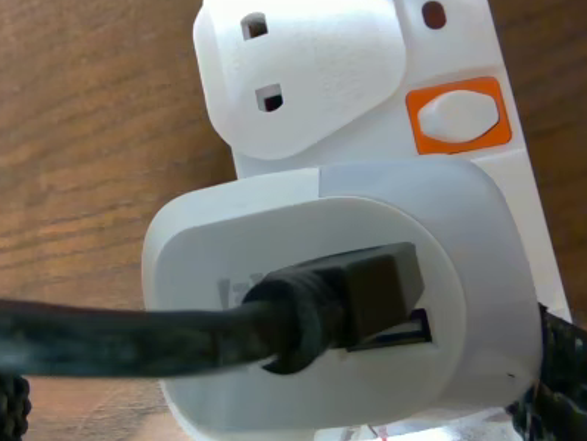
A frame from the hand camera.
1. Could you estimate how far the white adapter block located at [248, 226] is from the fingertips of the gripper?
32 millimeters
